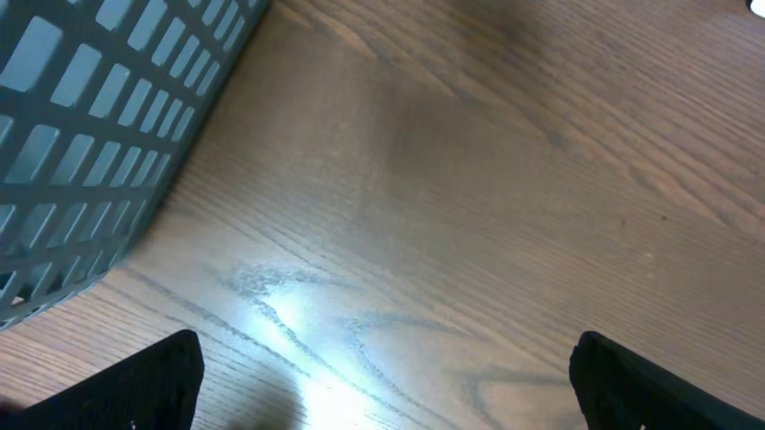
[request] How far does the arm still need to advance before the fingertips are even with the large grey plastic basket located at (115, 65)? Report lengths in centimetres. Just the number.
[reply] 12
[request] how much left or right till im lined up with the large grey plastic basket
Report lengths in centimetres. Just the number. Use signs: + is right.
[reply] -12
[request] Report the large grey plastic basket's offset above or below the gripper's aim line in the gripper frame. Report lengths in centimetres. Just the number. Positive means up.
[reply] 6
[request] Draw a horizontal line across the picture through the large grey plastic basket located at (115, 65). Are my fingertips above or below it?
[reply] below
